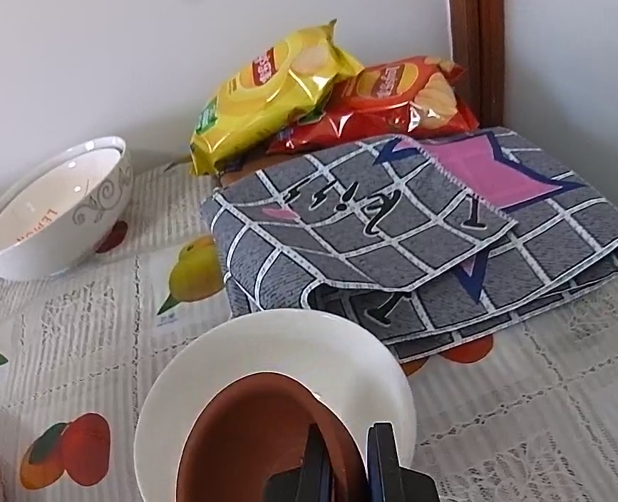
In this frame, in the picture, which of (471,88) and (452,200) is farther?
(471,88)

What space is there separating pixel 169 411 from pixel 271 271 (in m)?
0.09

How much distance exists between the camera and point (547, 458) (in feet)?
0.58

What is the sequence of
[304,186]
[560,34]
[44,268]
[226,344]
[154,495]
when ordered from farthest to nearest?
1. [560,34]
2. [44,268]
3. [304,186]
4. [226,344]
5. [154,495]

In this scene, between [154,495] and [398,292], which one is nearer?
[154,495]

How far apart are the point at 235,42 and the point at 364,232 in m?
0.33

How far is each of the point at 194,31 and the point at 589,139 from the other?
1.505ft

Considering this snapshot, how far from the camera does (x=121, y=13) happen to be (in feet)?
1.38

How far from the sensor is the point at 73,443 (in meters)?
0.24

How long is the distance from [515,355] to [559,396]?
0.04m

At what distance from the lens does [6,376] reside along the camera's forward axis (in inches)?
11.86

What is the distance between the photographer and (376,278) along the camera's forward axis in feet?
0.79

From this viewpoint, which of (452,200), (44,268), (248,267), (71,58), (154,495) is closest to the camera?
(154,495)

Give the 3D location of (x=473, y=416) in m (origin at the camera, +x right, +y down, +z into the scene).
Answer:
(0.086, 0.085, 0.206)

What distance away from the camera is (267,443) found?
126mm

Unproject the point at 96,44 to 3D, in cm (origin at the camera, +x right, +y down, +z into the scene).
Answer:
(-24.8, -24.9, 43.1)

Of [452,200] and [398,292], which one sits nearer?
[398,292]

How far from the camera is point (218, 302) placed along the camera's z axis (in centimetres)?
30.9

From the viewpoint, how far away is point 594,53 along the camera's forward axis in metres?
0.35

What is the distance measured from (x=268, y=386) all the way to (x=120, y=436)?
0.17 metres

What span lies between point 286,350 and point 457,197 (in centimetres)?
16.5

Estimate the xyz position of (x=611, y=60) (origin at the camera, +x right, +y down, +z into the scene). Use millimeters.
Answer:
(288, -206, 331)

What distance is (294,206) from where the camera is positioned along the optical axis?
1.028ft
